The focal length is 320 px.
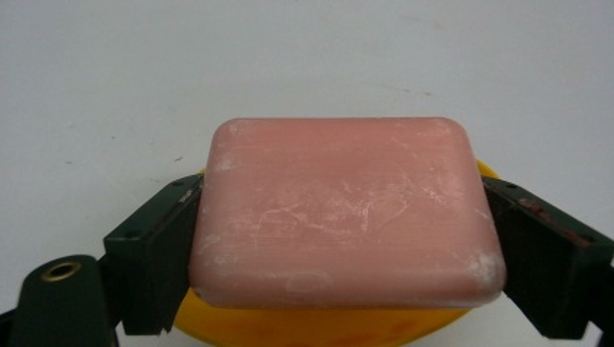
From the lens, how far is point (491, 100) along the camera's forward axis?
7.92 inches

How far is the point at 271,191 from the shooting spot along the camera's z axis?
0.08m

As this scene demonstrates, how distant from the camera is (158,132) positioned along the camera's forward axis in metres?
0.19

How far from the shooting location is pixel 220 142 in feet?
0.29

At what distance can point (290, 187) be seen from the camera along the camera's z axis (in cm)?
7.9

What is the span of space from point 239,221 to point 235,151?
20 millimetres

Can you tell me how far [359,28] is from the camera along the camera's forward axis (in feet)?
0.76

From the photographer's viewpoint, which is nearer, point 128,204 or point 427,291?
point 427,291

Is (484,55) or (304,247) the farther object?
(484,55)

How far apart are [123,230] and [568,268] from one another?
3.59 inches

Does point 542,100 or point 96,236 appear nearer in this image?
point 96,236

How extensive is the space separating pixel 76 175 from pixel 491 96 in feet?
0.83

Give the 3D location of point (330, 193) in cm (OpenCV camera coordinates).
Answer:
(0.6, 0.5, 7.8)

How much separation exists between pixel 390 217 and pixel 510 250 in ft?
0.10

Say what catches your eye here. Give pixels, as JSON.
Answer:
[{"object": "yellow dish", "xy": [326, 326]}]

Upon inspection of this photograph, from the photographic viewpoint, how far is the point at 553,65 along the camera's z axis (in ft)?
0.71

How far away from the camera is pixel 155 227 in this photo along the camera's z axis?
0.07 meters

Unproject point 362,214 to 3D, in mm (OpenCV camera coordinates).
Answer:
(13, 10, 75)
